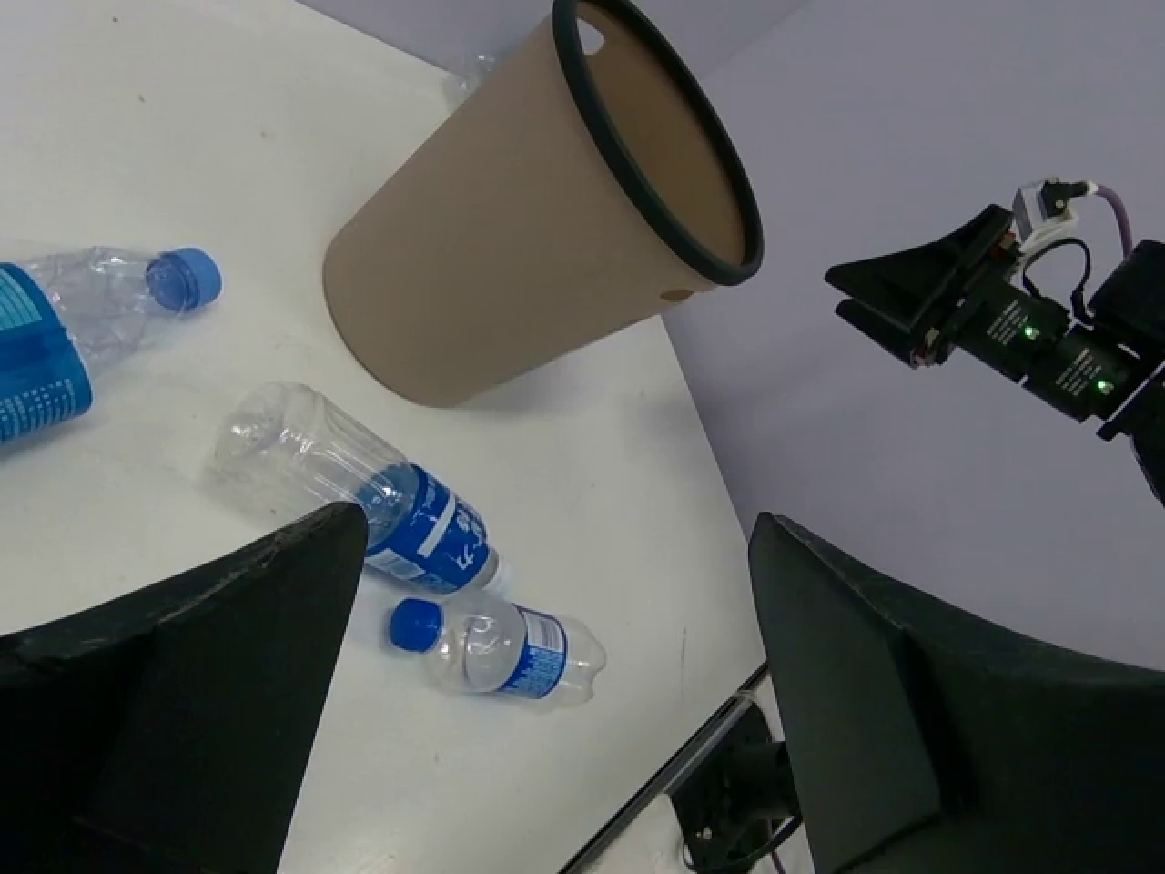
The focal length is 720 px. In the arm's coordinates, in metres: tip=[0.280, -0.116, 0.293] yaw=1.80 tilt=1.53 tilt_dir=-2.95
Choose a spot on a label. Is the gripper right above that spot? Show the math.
Label: at (539, 669)
Going straight down, the gripper lands at: (69, 736)
Error right in the picture ≈ 0.229 m
Error up in the picture ≈ 0.081 m
Picture right, in the arm's axes = (cos(yaw), sin(yaw)) = (cos(1.80), sin(1.80)) = (-0.227, 0.974)
Picture up, in the arm's axes = (-sin(yaw), cos(yaw)) = (-0.974, -0.227)
Move = error right · picture right + error up · picture up = 0.229 · (-0.227, 0.974) + 0.081 · (-0.974, -0.227) = (-0.131, 0.205) m
Target = tip + move = (0.280, -0.116) + (-0.131, 0.205) = (0.149, 0.089) m
Length of the move = √((-0.131)² + 0.205²) = 0.243 m
Lined up (within 0.02 m)? 0.243 ≥ 0.02, so no
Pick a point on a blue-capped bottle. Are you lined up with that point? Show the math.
Blue-capped bottle: at (79, 310)
Going straight down, the gripper lands at: (69, 736)
Error right in the picture ≈ -0.078 m
Error up in the picture ≈ 0.164 m
Picture right, in the arm's axes = (cos(yaw), sin(yaw)) = (cos(1.80), sin(1.80)) = (-0.227, 0.974)
Picture up, in the arm's axes = (-sin(yaw), cos(yaw)) = (-0.974, -0.227)
Move = error right · picture right + error up · picture up = -0.078 · (-0.227, 0.974) + 0.164 · (-0.974, -0.227) = (-0.142, -0.113) m
Target = tip + move = (0.280, -0.116) + (-0.142, -0.113) = (0.138, -0.229) m
Length of the move = √((-0.142)² + (-0.113)²) = 0.181 m
Lined up (within 0.02 m)? 0.181 ≥ 0.02, so no
